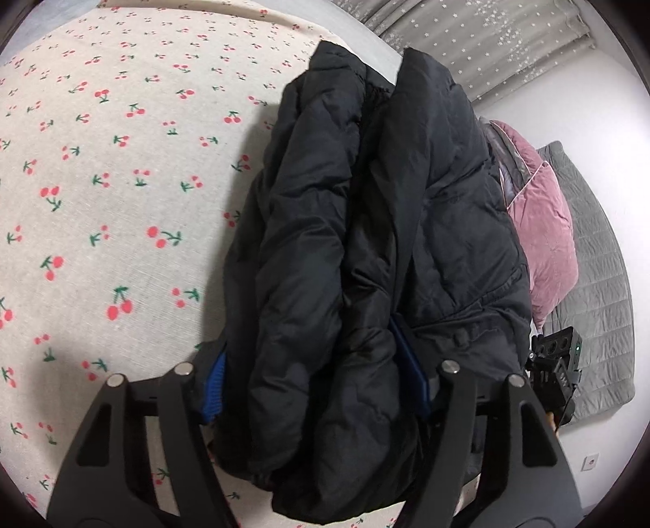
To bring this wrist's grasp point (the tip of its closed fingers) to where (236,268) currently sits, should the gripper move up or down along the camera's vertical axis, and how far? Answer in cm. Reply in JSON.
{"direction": "up", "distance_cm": 2.9}

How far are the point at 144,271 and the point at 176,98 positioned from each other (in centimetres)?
12.8

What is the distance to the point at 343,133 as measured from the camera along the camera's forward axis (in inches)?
4.60

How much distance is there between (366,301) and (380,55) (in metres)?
0.867

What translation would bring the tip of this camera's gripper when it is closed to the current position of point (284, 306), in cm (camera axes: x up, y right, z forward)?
(1.7, -1.1, -4.4)

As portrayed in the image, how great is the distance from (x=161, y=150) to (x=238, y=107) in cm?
7.8

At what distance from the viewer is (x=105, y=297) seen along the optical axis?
8.3 cm

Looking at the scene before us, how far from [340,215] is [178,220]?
8.3 centimetres

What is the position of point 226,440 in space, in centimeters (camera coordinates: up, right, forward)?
(-8.3, -4.0, 8.5)

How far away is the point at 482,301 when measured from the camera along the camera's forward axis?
0.121 metres

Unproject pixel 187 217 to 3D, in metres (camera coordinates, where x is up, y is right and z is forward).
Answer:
(0.021, -0.069, 0.120)

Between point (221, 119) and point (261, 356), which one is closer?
point (261, 356)

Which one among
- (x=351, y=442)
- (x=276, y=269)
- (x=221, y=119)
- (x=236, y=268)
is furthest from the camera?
(x=221, y=119)

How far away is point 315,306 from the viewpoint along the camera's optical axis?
0.089 m

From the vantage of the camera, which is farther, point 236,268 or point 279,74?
point 279,74

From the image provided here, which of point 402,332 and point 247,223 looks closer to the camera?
point 402,332

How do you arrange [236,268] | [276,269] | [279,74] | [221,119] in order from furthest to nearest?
1. [279,74]
2. [221,119]
3. [236,268]
4. [276,269]

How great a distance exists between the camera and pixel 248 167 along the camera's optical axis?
0.504ft

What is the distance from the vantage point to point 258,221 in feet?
0.412

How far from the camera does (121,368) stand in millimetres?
78

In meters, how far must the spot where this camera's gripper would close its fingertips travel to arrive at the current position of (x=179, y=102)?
0.176

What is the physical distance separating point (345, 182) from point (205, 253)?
0.258 feet

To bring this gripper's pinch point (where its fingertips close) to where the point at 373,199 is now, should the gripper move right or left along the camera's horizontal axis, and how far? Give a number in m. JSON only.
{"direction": "right", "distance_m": 0.026}

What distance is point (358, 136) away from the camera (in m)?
0.121

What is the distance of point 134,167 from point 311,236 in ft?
0.359

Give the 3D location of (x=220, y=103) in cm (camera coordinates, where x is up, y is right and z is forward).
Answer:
(11.8, -7.3, 15.6)

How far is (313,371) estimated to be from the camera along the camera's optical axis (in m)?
0.088
